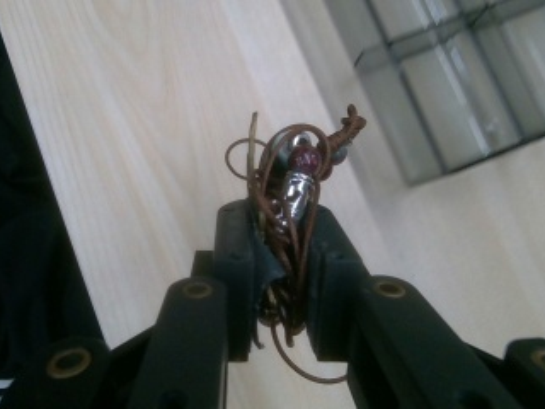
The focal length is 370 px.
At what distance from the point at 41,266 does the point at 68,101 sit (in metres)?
0.113

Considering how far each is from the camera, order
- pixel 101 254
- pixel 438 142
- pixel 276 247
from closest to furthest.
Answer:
1. pixel 276 247
2. pixel 101 254
3. pixel 438 142

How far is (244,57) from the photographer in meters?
0.184

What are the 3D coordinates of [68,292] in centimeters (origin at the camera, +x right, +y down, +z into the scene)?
(-13.0, 5.6, 22.5)

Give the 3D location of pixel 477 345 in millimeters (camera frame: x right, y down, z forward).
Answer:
(94, 65, 181)

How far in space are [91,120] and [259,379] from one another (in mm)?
146

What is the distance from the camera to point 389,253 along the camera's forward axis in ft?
0.593

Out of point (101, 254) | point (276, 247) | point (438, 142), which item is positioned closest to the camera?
point (276, 247)

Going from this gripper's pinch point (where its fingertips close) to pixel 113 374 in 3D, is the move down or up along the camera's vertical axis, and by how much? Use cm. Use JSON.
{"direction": "down", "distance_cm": 1.9}

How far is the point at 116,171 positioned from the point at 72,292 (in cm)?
10.5

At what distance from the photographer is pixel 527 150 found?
19.4 cm

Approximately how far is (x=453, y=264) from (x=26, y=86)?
22.5cm

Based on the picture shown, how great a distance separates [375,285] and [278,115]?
126mm

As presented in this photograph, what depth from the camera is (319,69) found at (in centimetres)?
18.7

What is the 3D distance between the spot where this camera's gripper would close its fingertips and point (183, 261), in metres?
0.072

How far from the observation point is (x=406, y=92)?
18.9 centimetres

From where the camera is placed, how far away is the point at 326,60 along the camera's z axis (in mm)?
188

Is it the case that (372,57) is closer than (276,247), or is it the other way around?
(276,247)

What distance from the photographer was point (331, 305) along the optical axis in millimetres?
77

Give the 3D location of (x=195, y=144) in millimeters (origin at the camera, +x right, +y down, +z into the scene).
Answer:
(-38, -29, 177)

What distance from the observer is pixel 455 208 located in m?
0.186

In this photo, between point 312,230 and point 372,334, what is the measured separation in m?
0.032

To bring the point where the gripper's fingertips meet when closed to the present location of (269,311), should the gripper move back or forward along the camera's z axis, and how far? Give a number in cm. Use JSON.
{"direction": "back", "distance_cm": 2.4}

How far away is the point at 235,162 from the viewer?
0.583 feet

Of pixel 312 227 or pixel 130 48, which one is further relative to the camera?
pixel 130 48

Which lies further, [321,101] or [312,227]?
[321,101]

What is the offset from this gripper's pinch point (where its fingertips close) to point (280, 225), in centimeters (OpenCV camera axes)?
(0.4, -0.1, -1.9)
